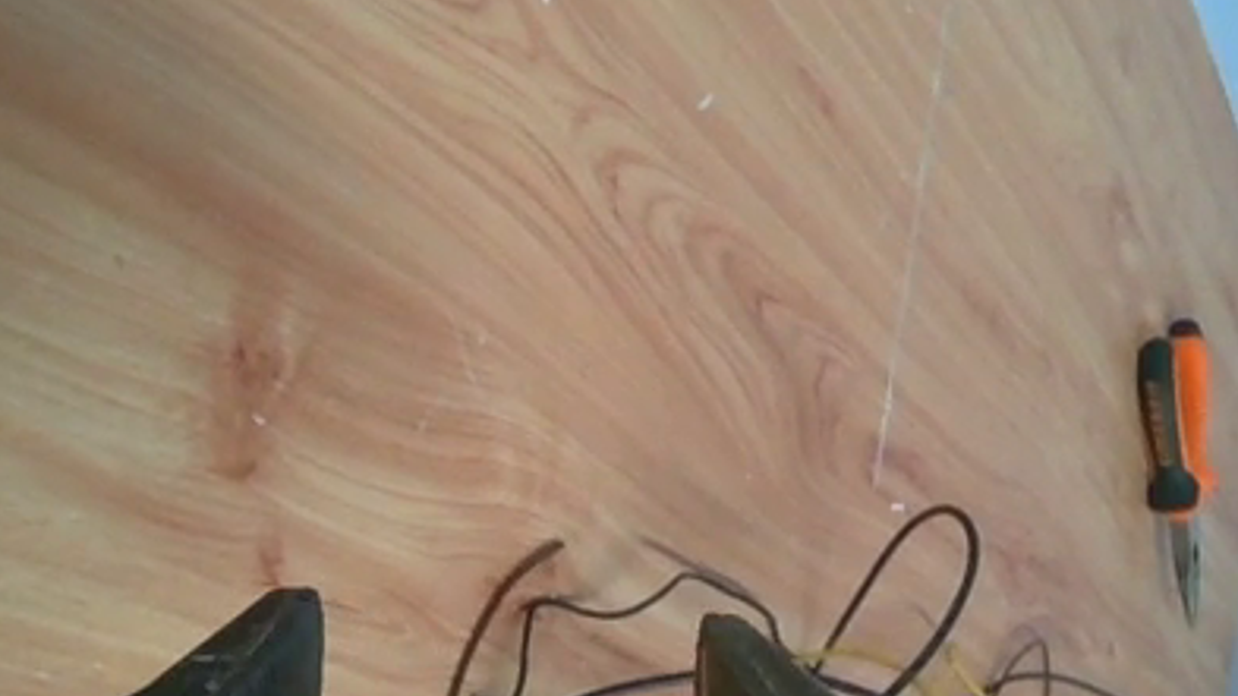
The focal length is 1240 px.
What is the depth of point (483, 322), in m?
0.263
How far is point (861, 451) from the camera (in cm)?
39.4
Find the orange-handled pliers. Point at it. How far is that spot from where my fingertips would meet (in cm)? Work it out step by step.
Where the fingertips would meet: pixel (501, 630), depth ~ 14.9 cm
Orange-handled pliers: pixel (1176, 385), depth ~ 59.9 cm
Ahead = object depth - fingertip depth = 59.9 - 14.9 = 45.0 cm
Right of the fingertips ~ 32.9 cm
Down from the fingertips ~ -6.3 cm
Straight-line distance = sqrt(ahead**2 + right**2 + down**2) = sqrt(45.0**2 + 32.9**2 + (-6.3)**2) = 56.1 cm
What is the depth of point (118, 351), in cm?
20.0
